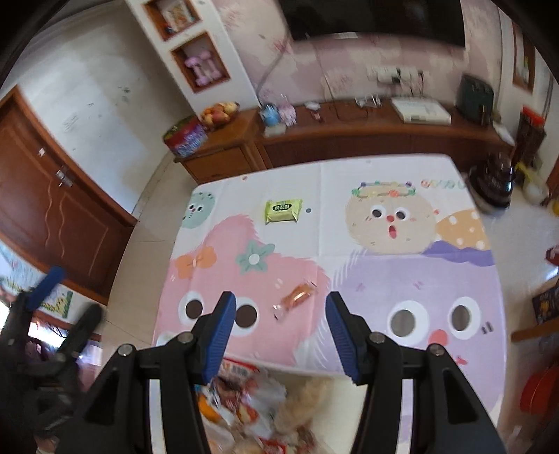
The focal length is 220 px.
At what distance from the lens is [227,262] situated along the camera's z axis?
15.62 inches

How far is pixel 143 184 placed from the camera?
1945 mm

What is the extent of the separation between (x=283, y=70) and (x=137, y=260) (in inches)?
71.85

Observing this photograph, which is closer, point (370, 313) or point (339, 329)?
point (339, 329)

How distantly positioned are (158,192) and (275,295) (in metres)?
2.12

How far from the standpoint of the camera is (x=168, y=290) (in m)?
0.41

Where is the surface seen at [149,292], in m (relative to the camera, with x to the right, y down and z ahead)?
(-0.957, 0.379, 1.318)

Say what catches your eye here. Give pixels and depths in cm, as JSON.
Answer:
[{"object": "tablecloth", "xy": [384, 272], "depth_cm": 29.8}]

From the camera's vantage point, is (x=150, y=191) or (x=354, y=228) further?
(x=150, y=191)

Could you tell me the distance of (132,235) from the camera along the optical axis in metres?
1.74

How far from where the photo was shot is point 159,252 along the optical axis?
1.48 metres

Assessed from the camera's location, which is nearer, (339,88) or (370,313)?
(370,313)

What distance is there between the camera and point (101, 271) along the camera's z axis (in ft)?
5.06

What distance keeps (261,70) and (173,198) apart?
4.362 ft

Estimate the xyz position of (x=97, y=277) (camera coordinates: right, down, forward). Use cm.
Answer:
(-178.0, 36.3, 149.5)

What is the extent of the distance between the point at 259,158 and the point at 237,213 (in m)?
0.84

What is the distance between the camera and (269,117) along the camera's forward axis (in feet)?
3.68

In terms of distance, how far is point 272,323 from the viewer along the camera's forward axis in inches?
12.35
